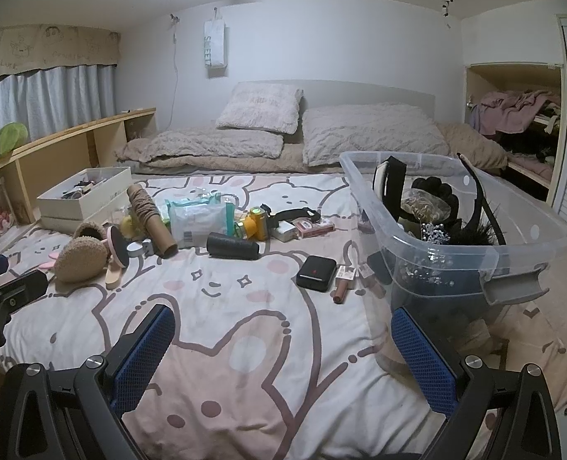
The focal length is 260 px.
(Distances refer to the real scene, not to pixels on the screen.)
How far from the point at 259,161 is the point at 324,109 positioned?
1.535 ft

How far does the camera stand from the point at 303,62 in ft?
3.876

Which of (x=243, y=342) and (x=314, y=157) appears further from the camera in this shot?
(x=314, y=157)

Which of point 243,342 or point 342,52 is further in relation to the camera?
point 342,52

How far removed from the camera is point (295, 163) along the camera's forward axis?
1.028 meters

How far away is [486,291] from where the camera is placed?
16.2cm

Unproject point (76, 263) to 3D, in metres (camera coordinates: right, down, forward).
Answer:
(-0.419, 0.065, 0.388)

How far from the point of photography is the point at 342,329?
0.342 metres

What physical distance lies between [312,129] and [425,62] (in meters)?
0.858

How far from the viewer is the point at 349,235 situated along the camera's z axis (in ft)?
1.911

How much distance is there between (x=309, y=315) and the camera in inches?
14.61

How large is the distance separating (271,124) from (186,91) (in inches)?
25.69

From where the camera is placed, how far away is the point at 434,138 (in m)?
0.954

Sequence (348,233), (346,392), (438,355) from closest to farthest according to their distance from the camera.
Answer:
1. (438,355)
2. (346,392)
3. (348,233)

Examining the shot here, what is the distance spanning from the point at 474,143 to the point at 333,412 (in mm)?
1277

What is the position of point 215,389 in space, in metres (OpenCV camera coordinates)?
(-0.082, 0.189, 0.254)

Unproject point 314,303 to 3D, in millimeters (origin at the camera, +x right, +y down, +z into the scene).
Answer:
(49, 118, 393)

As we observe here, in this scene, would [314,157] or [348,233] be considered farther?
[314,157]

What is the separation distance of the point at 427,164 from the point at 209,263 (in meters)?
0.497

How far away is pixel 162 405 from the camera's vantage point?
227 millimetres

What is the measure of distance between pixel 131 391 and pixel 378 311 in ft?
1.029

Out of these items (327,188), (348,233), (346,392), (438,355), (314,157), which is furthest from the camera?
(314,157)

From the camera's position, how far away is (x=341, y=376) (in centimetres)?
26.7
